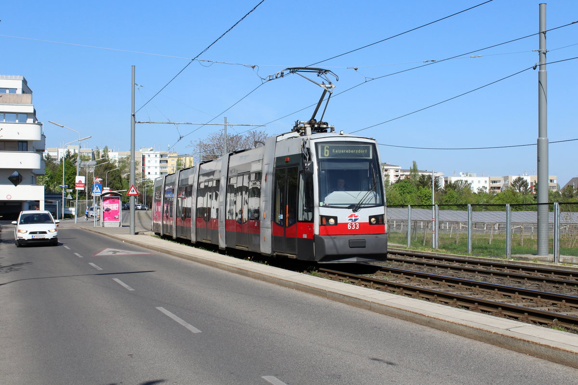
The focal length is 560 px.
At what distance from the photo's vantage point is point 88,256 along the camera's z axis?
68.8 feet

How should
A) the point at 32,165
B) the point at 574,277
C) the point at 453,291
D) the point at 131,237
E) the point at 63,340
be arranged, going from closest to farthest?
the point at 63,340
the point at 453,291
the point at 574,277
the point at 131,237
the point at 32,165

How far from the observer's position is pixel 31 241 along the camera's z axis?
1018 inches

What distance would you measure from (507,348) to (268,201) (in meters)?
10.1

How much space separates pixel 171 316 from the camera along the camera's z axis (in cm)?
916

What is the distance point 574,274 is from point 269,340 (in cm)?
1109

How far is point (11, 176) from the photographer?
64.4 meters

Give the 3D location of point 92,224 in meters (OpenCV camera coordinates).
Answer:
(-19.87, 3.24, 56.44)

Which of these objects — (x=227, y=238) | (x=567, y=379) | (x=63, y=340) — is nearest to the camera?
(x=567, y=379)

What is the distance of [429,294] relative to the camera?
11883mm

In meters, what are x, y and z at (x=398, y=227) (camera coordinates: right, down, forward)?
(6.09, 1.94, 30.98)

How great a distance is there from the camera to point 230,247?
1984 cm

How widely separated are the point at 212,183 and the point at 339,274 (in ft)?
29.2

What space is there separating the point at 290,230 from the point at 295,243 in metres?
0.42

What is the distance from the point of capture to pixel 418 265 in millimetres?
18156

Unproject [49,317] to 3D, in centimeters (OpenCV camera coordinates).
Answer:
(-392, 205, 915)

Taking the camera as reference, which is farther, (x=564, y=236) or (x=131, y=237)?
(x=131, y=237)

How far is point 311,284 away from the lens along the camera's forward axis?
11742 mm

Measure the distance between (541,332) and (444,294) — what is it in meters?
4.13

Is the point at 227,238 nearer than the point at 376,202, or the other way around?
the point at 376,202

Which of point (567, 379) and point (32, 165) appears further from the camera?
point (32, 165)

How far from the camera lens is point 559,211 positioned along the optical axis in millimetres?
19438

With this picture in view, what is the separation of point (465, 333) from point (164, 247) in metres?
17.3
